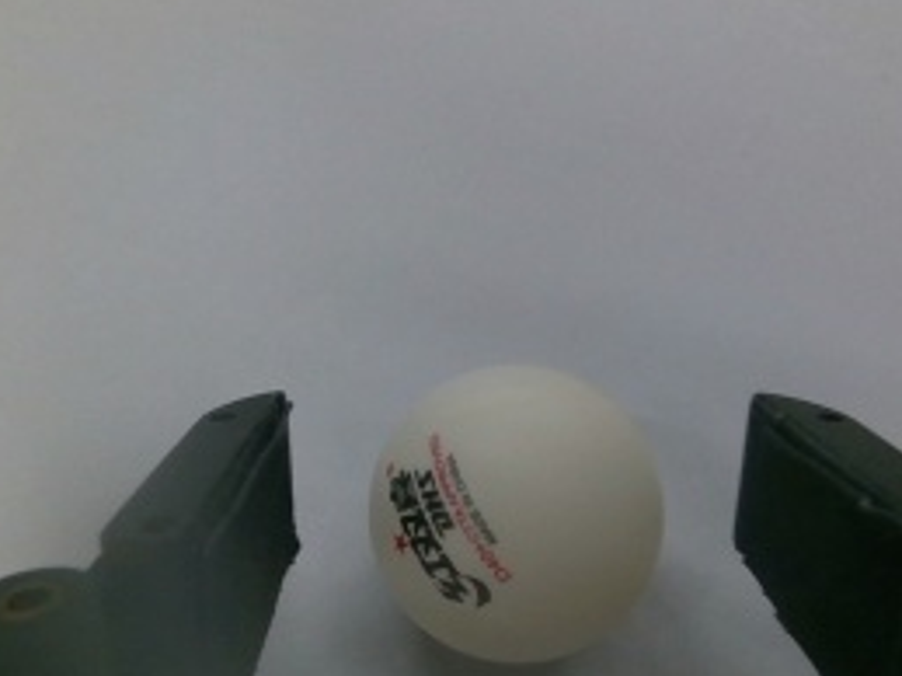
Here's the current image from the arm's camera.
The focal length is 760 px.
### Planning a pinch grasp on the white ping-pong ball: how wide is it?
about 3.8 cm

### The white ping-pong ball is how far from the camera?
about 9.0 cm

